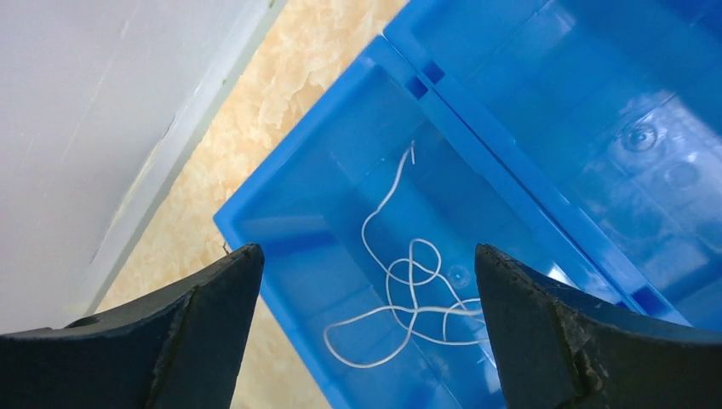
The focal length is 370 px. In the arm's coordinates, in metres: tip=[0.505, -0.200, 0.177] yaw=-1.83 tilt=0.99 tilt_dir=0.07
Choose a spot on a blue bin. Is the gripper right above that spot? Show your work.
Blue bin: at (577, 81)
Where the gripper would land: (452, 237)
Offset right in the picture ≈ 0.087 m
Offset up in the picture ≈ 0.107 m
Picture right, in the arm's axes = (cos(yaw), sin(yaw)) = (cos(-1.83), sin(-1.83)) = (-0.256, -0.967)
Picture up, in the arm's axes = (-sin(yaw), cos(yaw)) = (0.967, -0.256)
Move = offset right × picture right + offset up × picture up = 0.087 × (-0.256, -0.967) + 0.107 × (0.967, -0.256) = (0.081, -0.112) m
Target = tip + move = (0.505, -0.200) + (0.081, -0.112) = (0.586, -0.312) m
Length of the move = √(0.081² + (-0.112)²) = 0.138 m
Lined up (within 0.02 m)? 0.138 ≥ 0.02, so no
